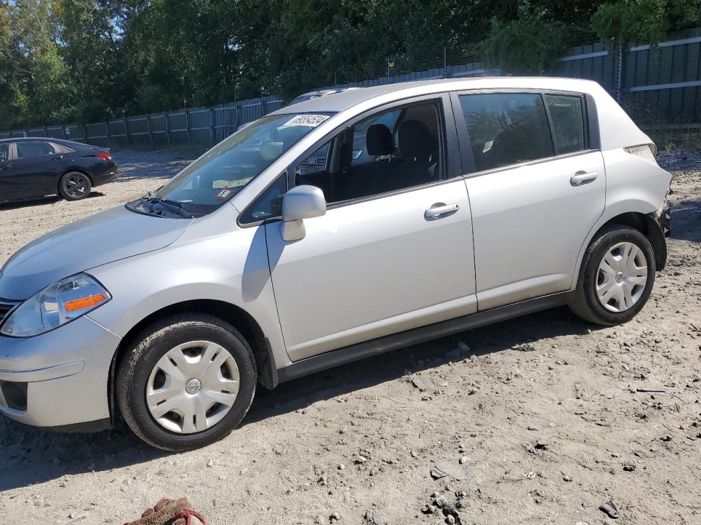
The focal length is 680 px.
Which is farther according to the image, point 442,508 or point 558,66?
point 558,66

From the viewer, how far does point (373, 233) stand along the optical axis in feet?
13.1

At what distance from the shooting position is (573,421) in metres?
3.78

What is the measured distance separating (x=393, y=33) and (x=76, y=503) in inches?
867

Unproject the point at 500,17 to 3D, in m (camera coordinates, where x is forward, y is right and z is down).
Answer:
(20.38, 4.42, -7.23)

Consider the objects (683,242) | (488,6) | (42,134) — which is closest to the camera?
(683,242)

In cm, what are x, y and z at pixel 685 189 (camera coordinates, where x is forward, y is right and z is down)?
(957, 461, -100)

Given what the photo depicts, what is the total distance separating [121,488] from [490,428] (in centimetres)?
198

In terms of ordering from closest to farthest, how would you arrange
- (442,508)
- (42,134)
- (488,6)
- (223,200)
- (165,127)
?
(442,508) → (223,200) → (488,6) → (165,127) → (42,134)

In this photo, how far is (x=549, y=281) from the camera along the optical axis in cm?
468

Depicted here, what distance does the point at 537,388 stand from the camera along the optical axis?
13.8 feet

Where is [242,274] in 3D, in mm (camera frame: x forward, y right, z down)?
(3676, -587, 64)

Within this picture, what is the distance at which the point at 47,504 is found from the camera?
334 cm

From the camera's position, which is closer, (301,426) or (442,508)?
(442,508)

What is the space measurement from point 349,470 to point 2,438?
7.19ft

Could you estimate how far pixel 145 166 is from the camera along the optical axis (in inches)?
974

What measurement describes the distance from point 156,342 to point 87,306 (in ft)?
1.27

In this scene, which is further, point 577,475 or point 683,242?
point 683,242

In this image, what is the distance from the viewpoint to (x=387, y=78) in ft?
74.1

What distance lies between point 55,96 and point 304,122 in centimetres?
5548

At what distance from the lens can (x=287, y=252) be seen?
12.4 ft

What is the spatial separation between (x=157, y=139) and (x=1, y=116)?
2808cm

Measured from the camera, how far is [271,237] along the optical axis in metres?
3.79
